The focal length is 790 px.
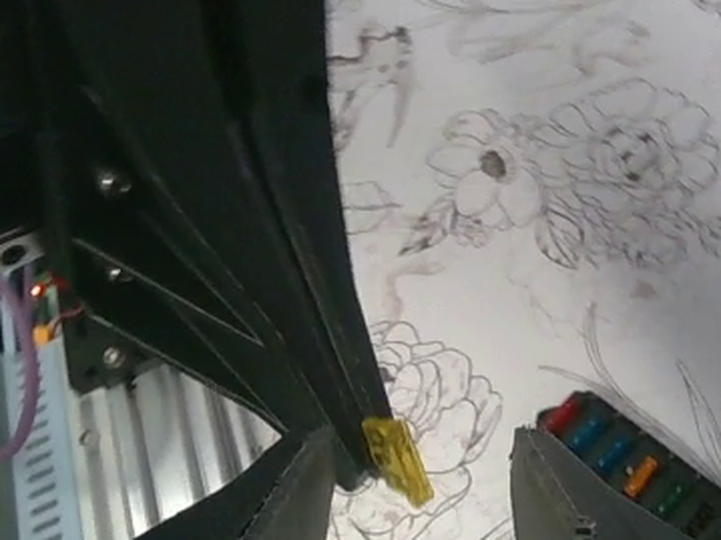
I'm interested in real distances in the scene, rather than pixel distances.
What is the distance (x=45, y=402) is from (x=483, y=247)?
0.291 m

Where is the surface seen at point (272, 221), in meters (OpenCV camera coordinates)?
(-0.017, -0.009, 0.159)

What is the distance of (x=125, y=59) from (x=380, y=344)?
1.104 ft

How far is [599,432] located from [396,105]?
282 millimetres

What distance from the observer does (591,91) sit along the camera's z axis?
50.3cm

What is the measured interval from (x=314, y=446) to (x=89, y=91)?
7.8 cm

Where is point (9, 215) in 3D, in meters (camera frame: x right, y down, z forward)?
(-0.078, -0.012, 0.185)

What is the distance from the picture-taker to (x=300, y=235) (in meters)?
0.161

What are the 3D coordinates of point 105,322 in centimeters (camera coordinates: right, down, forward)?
(-6.0, 1.3, 19.2)

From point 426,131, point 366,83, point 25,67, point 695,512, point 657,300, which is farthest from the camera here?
point 366,83

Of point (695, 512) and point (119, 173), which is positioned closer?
point (119, 173)

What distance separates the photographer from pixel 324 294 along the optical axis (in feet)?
0.539

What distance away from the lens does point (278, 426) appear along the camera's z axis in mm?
184

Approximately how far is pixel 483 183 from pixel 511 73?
0.090 meters

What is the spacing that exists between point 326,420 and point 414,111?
15.79 inches

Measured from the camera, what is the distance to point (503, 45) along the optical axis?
0.547 m

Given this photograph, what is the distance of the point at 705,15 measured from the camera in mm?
504

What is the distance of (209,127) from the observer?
147 millimetres

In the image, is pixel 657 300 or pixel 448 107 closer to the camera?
pixel 657 300

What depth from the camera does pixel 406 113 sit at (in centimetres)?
54.3

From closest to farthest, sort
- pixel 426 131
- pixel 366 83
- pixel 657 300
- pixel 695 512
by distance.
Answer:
pixel 695 512
pixel 657 300
pixel 426 131
pixel 366 83

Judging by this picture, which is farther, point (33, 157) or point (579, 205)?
point (579, 205)

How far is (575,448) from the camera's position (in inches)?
13.90
